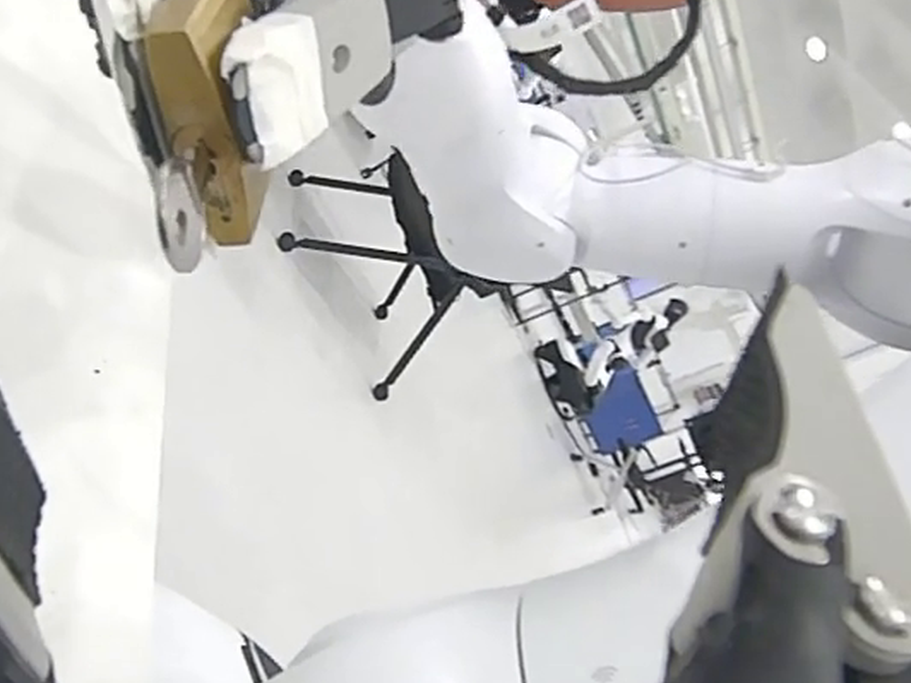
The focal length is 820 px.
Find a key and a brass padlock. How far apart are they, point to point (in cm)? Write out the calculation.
Key: at (178, 223), depth ≈ 14.3 cm
Brass padlock: at (194, 43), depth ≈ 12.9 cm
Offset in the image plane ≈ 2.9 cm
Depth offset = 14.3 − 12.9 = 1.4 cm
Distance = √(offset in the image plane² + depth offset²) = √(2.9² + 1.4²) = 3.2 cm
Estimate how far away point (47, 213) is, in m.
0.441
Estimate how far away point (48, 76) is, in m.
0.499
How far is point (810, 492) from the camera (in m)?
0.087
